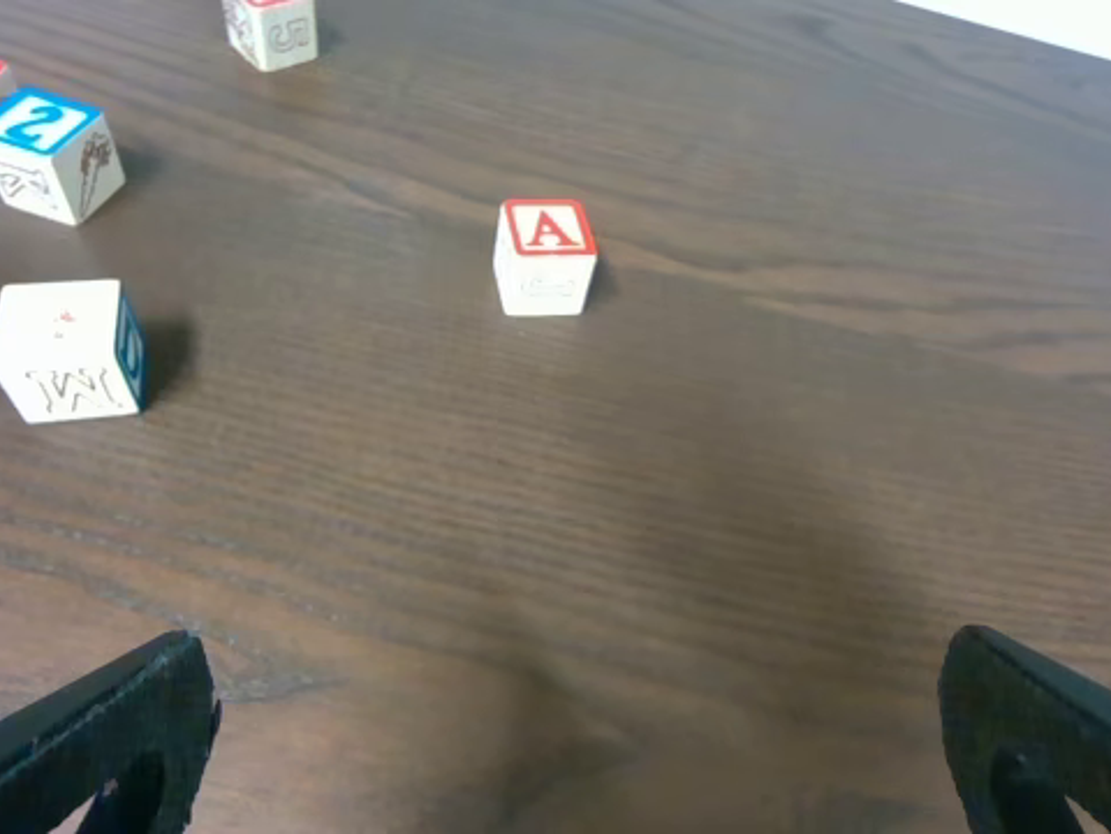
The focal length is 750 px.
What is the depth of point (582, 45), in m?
0.401
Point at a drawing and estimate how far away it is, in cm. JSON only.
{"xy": [96, 149], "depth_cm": 26.0}
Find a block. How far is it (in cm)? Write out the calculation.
Position in the image: (65, 357)
Edge pixels: (61, 283), (70, 420)
Apparent span = √((70 - 61)² + (420 - 283)²) = 137 px
True span ≈ 3.9 cm
Distance = focal length × true span / apparent span = 750 × 3.9 / 137 = 21.4 cm
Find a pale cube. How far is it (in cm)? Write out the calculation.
Position in the image: (285, 47)
Edge pixels: (227, 35), (315, 35)
Apparent span = 315 - 227 = 88 px
True span ≈ 3.9 cm
Distance = focal length × true span / apparent span = 750 × 3.9 / 88 = 33.2 cm
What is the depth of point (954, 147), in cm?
41.1
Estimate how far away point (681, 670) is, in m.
0.211
